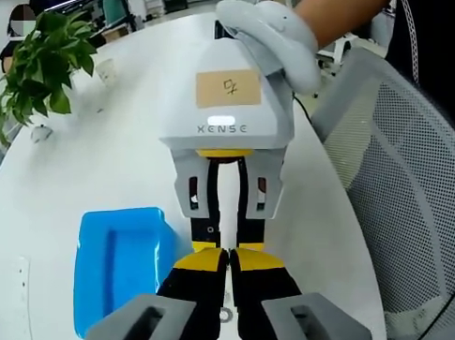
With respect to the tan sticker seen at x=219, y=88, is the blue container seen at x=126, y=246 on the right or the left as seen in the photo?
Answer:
Left
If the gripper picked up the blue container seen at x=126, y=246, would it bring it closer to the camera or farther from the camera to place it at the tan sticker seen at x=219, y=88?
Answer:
Closer
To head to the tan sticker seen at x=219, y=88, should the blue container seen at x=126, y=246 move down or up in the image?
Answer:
Up
